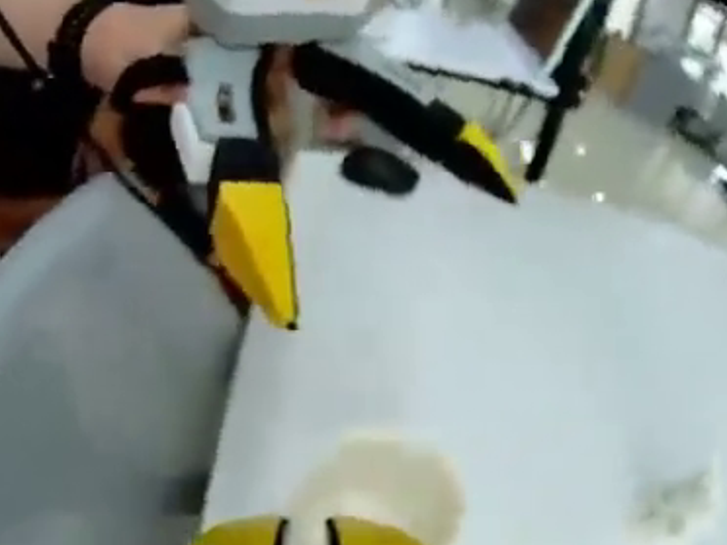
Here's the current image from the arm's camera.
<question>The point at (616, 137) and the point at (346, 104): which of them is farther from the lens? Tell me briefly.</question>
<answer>The point at (616, 137), by depth.</answer>
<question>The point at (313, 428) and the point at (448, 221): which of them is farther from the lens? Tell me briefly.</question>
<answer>The point at (448, 221), by depth.</answer>
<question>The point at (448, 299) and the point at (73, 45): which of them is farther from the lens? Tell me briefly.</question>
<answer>The point at (448, 299), by depth.</answer>
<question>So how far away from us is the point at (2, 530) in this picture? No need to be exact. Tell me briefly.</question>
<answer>119 mm.</answer>
